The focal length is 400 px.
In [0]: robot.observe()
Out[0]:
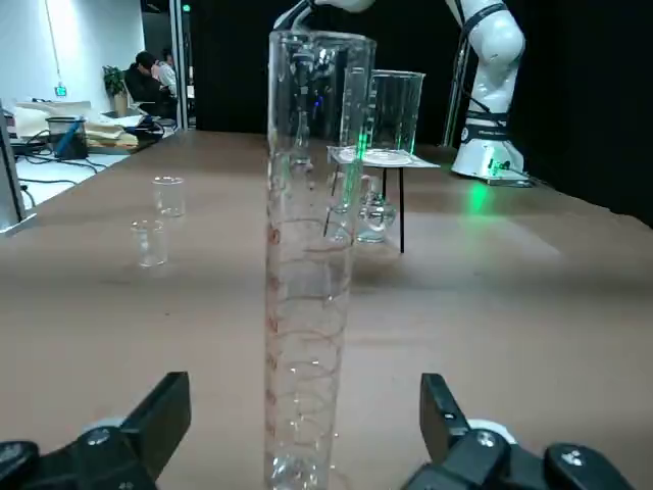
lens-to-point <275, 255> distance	141 millimetres.
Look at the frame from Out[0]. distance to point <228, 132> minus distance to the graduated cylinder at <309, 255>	1481 millimetres.
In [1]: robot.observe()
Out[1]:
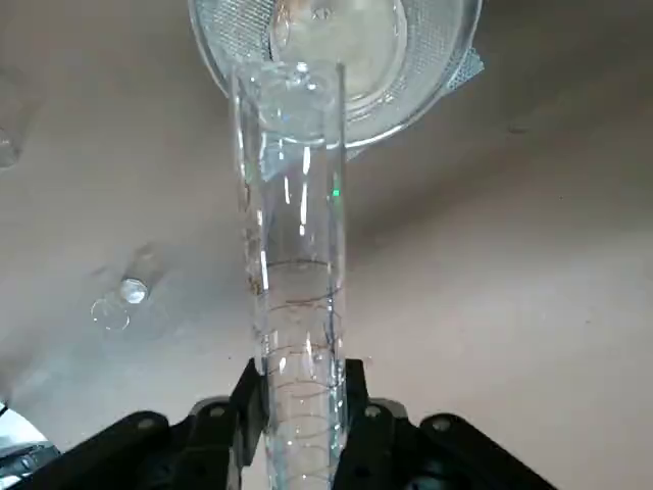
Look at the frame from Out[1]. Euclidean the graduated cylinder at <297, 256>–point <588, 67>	366 millimetres.
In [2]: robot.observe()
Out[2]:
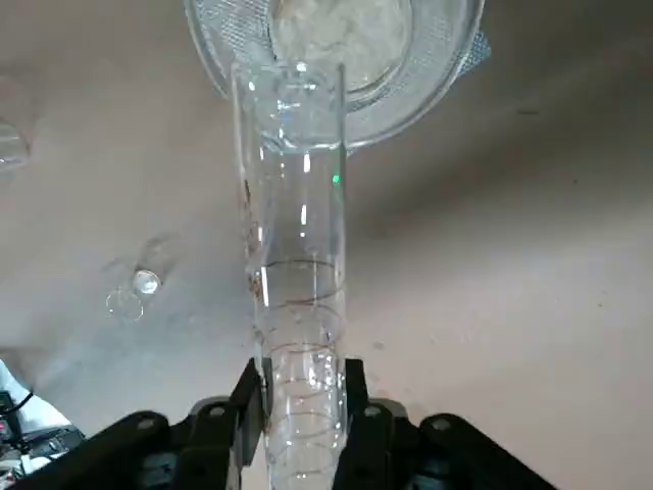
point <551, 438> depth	535 millimetres.
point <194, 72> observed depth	355 millimetres.
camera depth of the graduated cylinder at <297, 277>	126 millimetres.
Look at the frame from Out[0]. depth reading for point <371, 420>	291 millimetres.
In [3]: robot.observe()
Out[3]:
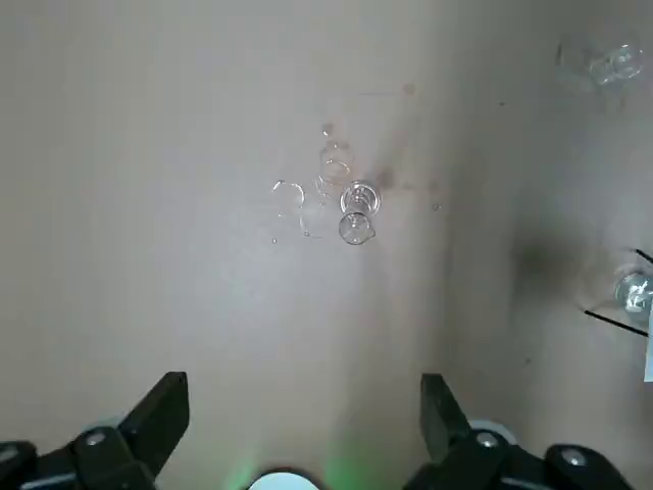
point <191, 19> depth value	546 millimetres.
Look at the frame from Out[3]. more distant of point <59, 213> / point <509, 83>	Point <59, 213>.
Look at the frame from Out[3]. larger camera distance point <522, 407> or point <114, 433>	Point <522, 407>.
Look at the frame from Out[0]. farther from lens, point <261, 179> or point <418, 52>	Point <418, 52>.
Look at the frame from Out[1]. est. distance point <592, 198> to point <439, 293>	178 millimetres.
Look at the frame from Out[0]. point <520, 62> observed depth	1027 millimetres.
